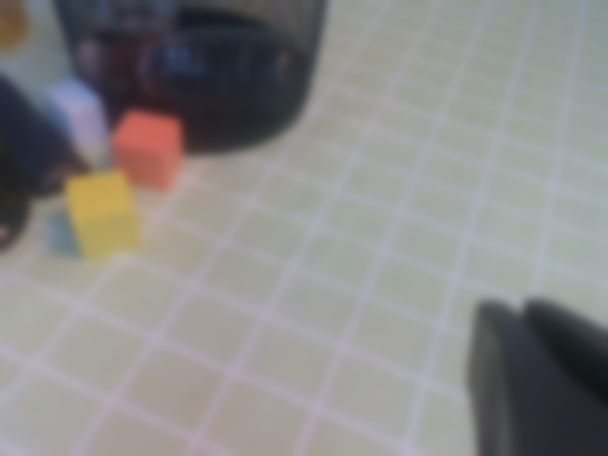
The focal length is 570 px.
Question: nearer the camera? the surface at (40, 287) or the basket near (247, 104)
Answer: surface at (40, 287)

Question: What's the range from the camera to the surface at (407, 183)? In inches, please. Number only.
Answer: 16.9

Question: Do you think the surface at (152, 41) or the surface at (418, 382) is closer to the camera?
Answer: surface at (418, 382)

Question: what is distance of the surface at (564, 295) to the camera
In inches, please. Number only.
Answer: 14.6

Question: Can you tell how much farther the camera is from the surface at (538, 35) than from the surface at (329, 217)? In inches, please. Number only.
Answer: 7.5

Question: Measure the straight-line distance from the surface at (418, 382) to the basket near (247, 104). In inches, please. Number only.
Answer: 9.1

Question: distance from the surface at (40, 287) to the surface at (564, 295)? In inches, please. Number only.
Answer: 12.7

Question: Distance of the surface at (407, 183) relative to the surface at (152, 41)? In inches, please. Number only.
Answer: 8.2

